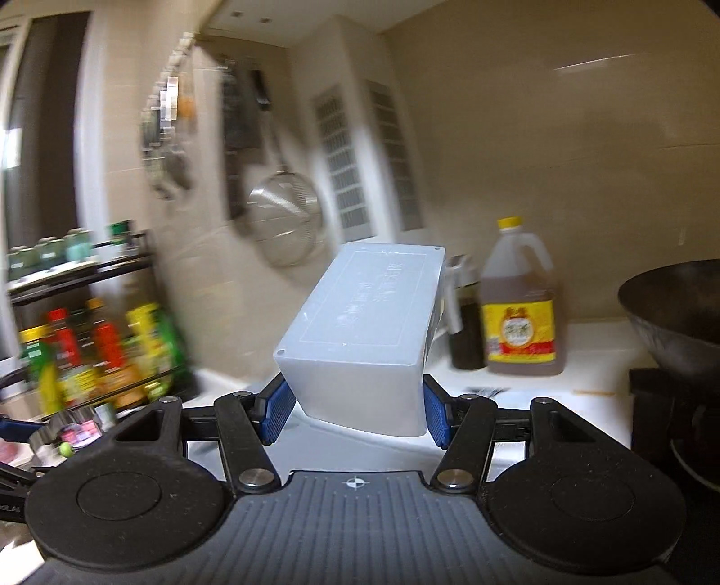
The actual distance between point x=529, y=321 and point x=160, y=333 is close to 74.9 cm.
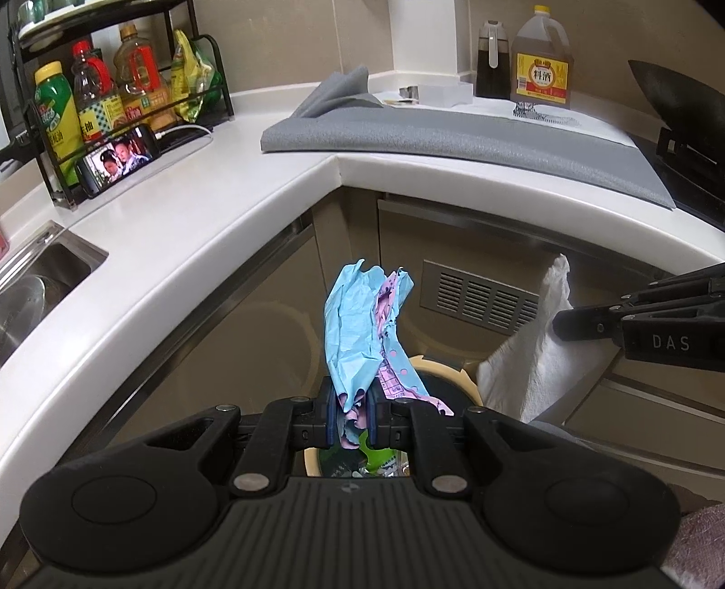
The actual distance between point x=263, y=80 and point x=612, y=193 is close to 66.9 cm.
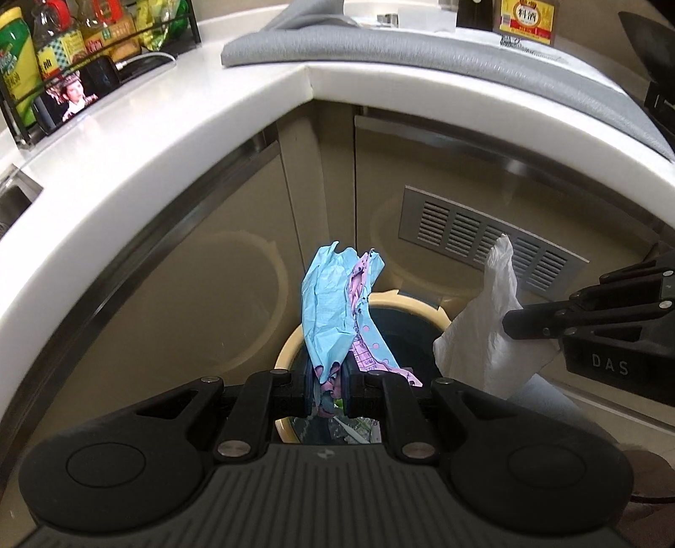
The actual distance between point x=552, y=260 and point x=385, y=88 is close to 25.4 cm.
